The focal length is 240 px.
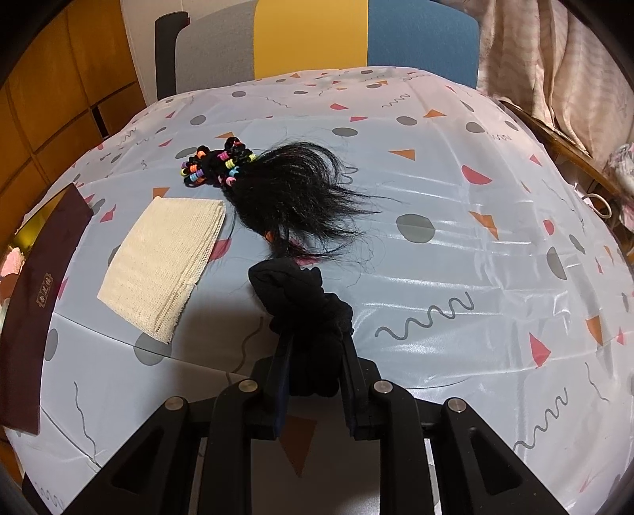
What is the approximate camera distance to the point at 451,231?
16.3 centimetres

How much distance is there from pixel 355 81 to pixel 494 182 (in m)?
0.424

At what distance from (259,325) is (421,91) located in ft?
1.453

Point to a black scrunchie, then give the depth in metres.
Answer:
(304, 313), 0.109 metres

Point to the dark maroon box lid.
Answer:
(36, 309)

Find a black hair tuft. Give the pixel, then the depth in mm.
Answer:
[293,198], 152 mm

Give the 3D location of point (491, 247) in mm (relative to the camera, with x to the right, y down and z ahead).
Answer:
(138, -22, 153)

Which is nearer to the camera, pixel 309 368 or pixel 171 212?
pixel 309 368

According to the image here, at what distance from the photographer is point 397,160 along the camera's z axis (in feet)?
0.712

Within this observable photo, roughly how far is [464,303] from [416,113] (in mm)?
304

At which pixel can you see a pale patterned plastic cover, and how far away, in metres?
(456, 246), 0.156 metres

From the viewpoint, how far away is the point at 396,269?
14.7cm

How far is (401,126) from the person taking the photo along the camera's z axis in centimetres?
26.3

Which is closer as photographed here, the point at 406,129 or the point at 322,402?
the point at 322,402

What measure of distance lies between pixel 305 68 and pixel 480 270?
81.3 centimetres

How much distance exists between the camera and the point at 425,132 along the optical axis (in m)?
0.250

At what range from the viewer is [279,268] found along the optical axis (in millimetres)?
108

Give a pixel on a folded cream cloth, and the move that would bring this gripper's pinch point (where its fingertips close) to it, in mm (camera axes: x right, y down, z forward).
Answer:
(161, 266), offset (-103, -43, 9)

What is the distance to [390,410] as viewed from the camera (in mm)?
66

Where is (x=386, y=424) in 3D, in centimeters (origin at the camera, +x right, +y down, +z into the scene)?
(2.2, 4.5, 6.2)

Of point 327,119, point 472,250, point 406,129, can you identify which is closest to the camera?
point 472,250

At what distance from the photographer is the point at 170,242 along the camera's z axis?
147mm
